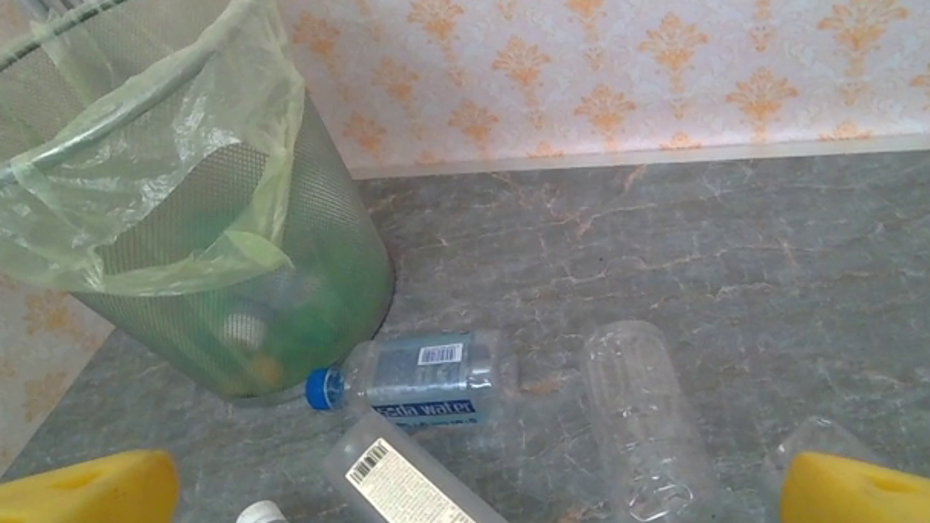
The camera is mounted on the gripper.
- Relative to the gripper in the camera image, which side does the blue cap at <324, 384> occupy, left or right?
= left
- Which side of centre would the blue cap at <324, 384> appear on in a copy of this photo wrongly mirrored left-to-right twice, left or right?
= left
